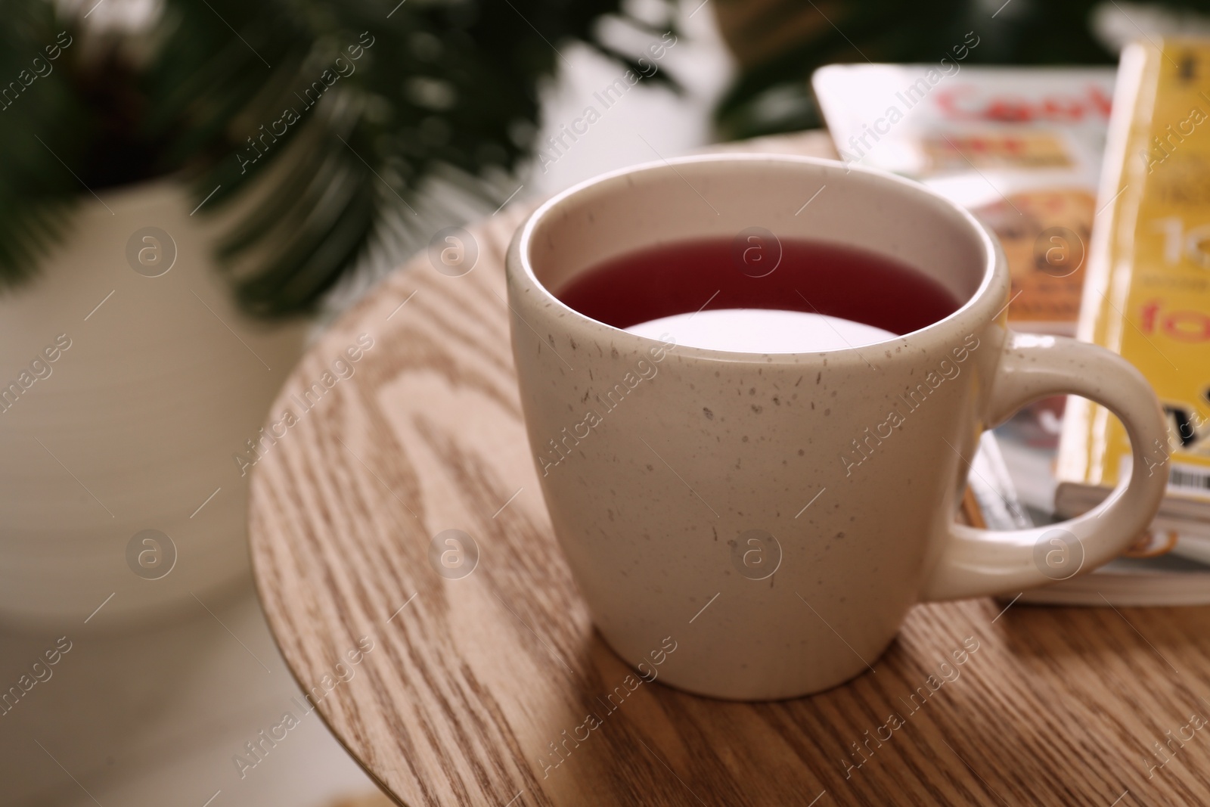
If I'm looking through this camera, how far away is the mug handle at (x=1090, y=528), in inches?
11.3

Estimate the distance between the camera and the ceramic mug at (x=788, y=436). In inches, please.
10.0

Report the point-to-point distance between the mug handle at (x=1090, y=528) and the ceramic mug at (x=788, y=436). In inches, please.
2.8

